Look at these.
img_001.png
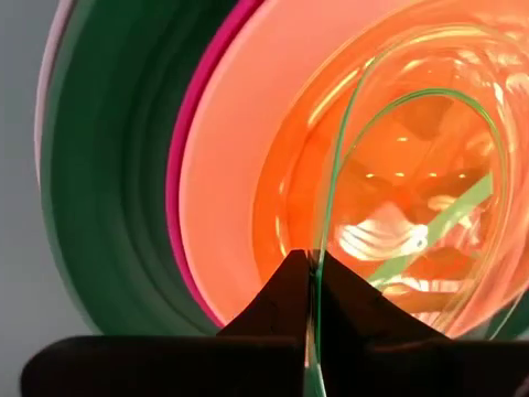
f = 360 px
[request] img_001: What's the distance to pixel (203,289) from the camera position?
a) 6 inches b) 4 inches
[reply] a) 6 inches
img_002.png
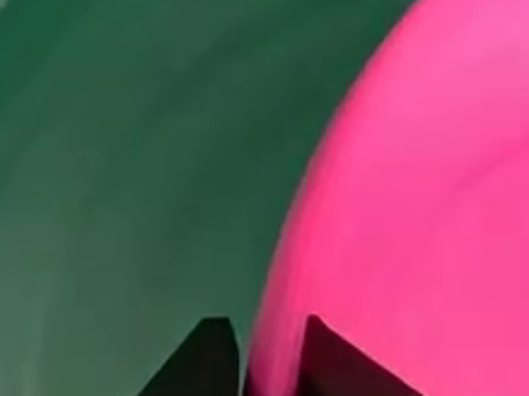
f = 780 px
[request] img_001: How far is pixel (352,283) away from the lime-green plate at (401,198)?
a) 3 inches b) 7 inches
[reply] a) 3 inches
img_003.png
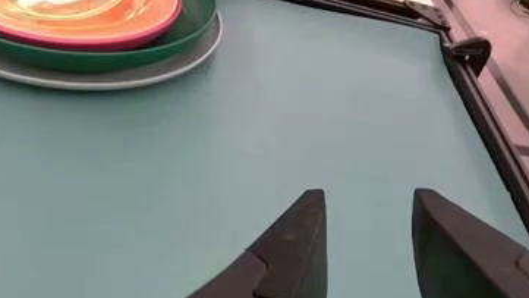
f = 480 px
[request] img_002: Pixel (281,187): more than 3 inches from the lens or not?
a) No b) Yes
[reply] b) Yes
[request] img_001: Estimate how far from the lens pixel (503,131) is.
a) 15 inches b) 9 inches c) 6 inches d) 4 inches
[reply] c) 6 inches
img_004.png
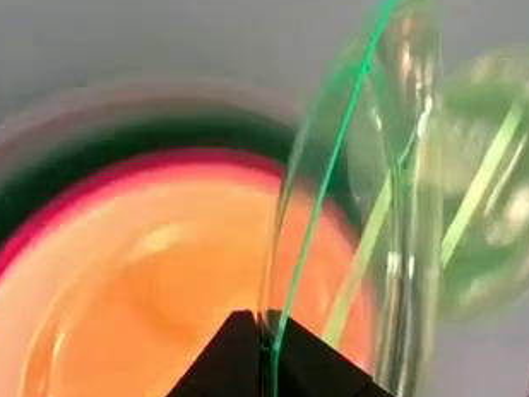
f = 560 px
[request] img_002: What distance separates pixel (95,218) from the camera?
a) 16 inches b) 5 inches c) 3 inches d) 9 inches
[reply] b) 5 inches
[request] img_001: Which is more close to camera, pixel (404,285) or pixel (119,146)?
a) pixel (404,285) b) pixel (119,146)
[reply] b) pixel (119,146)
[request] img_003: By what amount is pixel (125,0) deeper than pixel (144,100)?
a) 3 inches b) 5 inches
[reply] a) 3 inches
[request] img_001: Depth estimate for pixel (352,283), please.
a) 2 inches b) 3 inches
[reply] b) 3 inches
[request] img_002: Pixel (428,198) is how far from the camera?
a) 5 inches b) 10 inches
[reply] a) 5 inches
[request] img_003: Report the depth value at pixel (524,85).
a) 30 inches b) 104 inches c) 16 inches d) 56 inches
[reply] b) 104 inches
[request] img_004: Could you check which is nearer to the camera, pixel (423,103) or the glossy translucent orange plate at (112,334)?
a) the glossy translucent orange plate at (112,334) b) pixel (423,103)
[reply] a) the glossy translucent orange plate at (112,334)
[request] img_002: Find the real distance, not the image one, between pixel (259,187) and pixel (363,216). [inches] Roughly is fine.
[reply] 1 inch
